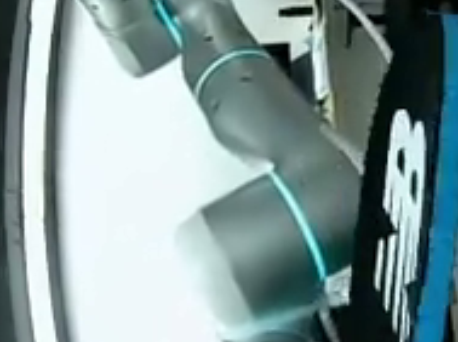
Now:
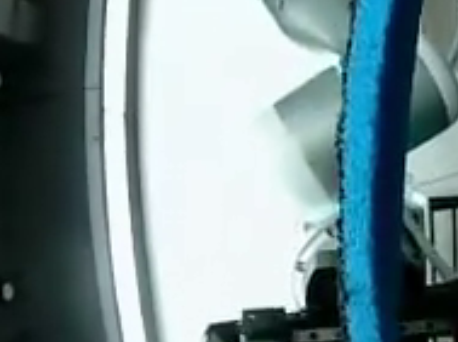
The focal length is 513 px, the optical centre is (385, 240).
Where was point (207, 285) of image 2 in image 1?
out of view
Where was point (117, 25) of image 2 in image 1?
[34, 126]
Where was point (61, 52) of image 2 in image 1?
out of view
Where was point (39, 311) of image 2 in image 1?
out of view
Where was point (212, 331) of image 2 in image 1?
out of view
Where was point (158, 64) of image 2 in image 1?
[75, 167]
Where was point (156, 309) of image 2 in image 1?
out of view
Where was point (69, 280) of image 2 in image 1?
out of view
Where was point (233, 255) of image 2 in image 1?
out of view
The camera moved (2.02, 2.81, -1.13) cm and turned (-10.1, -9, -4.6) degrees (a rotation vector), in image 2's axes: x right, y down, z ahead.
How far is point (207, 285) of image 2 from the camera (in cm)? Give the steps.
Match in image 1: out of view, so can't triangulate
Depth: about 315.5 cm
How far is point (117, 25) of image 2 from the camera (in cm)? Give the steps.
Match in image 1: (34, 126)
Lens distortion: too large to triangulate
Depth: about 262.9 cm
